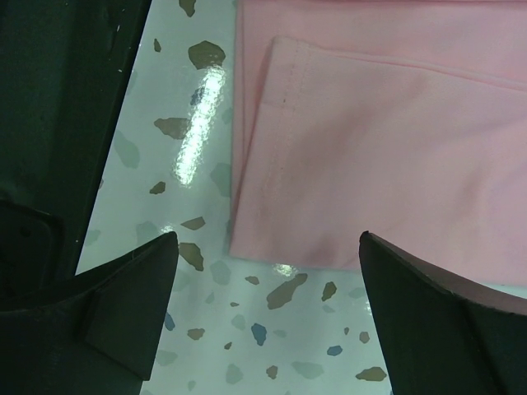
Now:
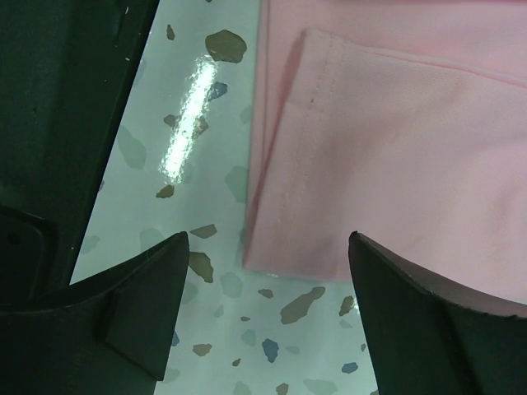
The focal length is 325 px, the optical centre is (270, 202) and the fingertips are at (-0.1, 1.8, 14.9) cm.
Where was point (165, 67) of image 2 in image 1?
[153, 77]
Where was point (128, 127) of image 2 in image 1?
[123, 131]
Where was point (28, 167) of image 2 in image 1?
[36, 168]
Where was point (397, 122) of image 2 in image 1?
[365, 118]
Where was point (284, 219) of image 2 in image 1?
[263, 211]
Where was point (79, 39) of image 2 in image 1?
[78, 55]
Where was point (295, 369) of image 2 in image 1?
[283, 352]
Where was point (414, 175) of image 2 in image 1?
[384, 167]
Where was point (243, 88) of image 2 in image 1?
[223, 92]
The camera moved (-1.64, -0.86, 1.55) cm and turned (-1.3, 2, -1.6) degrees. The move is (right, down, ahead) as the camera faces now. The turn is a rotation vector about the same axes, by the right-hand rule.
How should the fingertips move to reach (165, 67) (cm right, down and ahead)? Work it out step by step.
In image 1: (153, 77)
Lens distortion: small
Without the rotation = (153, 77) rotated by (1.3, -2, 1.6) degrees = (143, 63)
Disparity in x = 143 - 165 = -22 px
Pixels from centre = 143 - 270 = -127 px
Depth = (focal length · move right - pixels from centre · move ahead) / disparity = (325 · (-1.64) - (-127) · 1.55) / (-22) = (-533 - (-196.85)) / (-22) = -336.15 / (-22) = 15.3 cm
Right of the camera = (x - centre x) · depth / focal length = (165 - 270) · 15.3 / 325 = -4.9 cm
Down from the camera = (y - centre y) · depth / focal length = (67 - 202) · 15.3 / 325 = -6.4 cm
From the fingertips = (right, down, depth) - fingertips = (-4.9, -6.4, 15.3) - (-0.1, 1.8, 14.9) = (-4.8, -8.2, 0.4) cm
Between the fingers? no
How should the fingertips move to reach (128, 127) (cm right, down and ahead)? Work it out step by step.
In image 1: (123, 131)
Lens distortion: small
Without the rotation = (123, 131) rotated by (1.3, -2, 1.6) degrees = (110, 118)
Disparity in x = 110 - 128 = -18 px
Pixels from centre = 110 - 270 = -160 px
Depth = (focal length · move right - pixels from centre · move ahead) / disparity = (325 · (-1.64) - (-160) · 1.55) / (-18) = (-533 - (-248)) / (-18) = -285 / (-18) = 15.8 cm
Right of the camera = (x - centre x) · depth / focal length = (128 - 270) · 15.8 / 325 = -6.9 cm
Down from the camera = (y - centre y) · depth / focal length = (127 - 202) · 15.8 / 325 = -3.6 cm
From the fingertips = (right, down, depth) - fingertips = (-6.9, -3.6, 15.8) - (-0.1, 1.8, 14.9) = (-6.8, -5.4, 0.9) cm
Between the fingers? no
